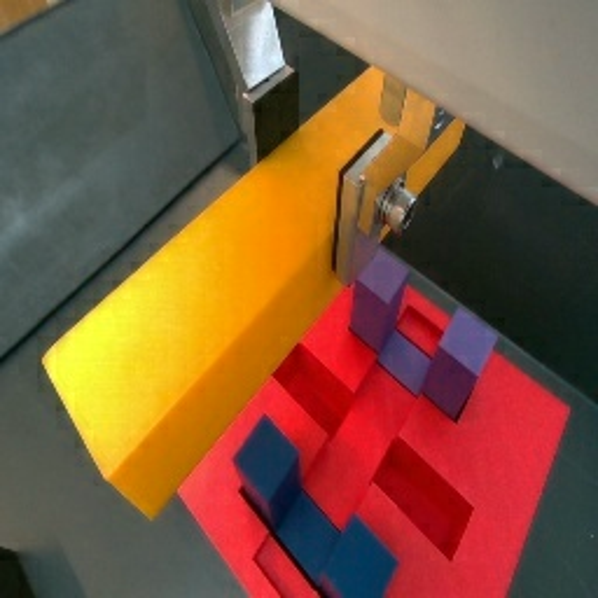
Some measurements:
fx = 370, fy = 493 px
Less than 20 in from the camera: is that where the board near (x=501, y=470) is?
yes
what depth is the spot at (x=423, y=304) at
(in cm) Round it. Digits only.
33
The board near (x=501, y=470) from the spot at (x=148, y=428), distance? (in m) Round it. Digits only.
0.26
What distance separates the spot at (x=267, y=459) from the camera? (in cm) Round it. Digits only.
22
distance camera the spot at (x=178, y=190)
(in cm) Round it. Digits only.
48
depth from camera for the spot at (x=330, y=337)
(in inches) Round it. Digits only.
13
